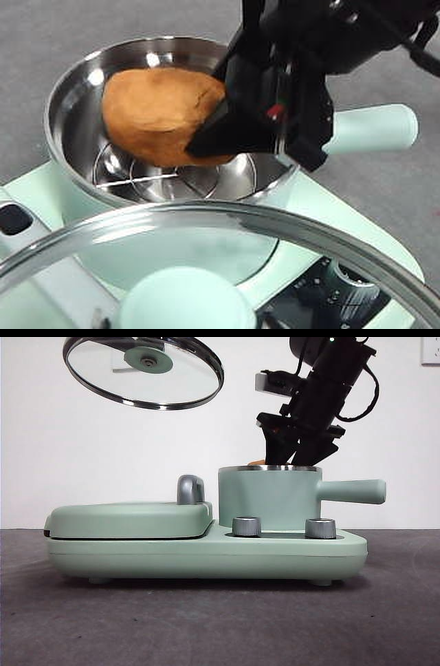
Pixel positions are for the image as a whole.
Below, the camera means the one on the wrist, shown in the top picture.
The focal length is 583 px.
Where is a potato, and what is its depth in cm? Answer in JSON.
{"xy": [155, 116], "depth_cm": 34.0}
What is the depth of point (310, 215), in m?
0.406
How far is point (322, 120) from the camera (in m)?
0.309
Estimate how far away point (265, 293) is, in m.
0.363
